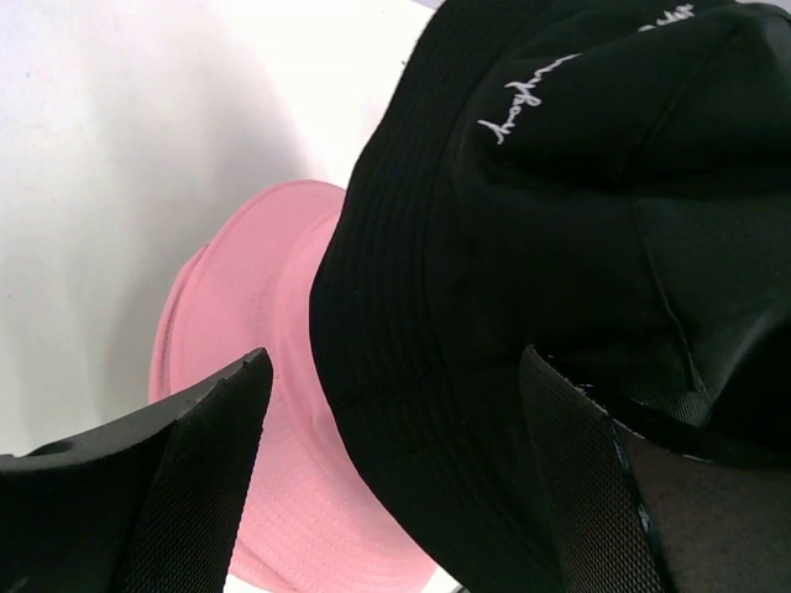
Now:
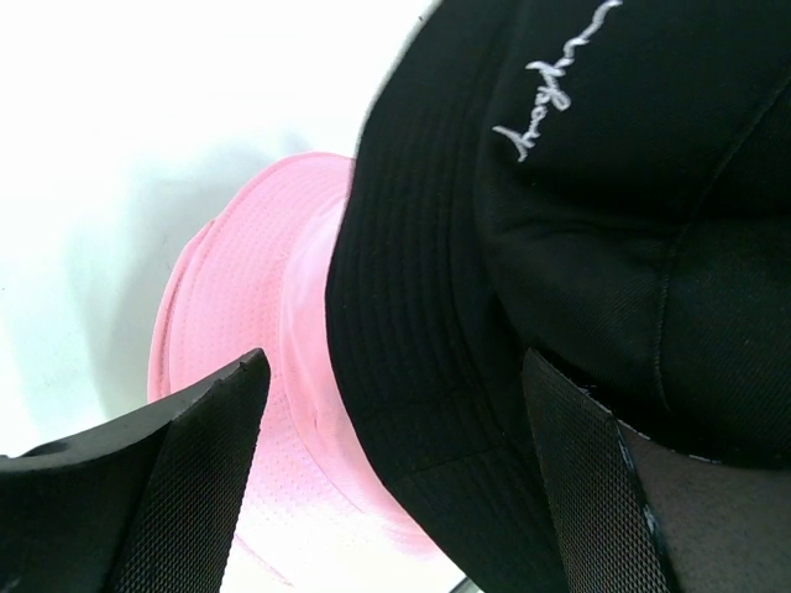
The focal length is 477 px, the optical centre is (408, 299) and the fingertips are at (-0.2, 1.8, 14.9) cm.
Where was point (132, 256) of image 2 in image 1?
[132, 274]
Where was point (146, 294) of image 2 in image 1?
[144, 311]
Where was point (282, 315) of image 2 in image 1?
[278, 323]
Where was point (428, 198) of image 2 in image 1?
[415, 183]
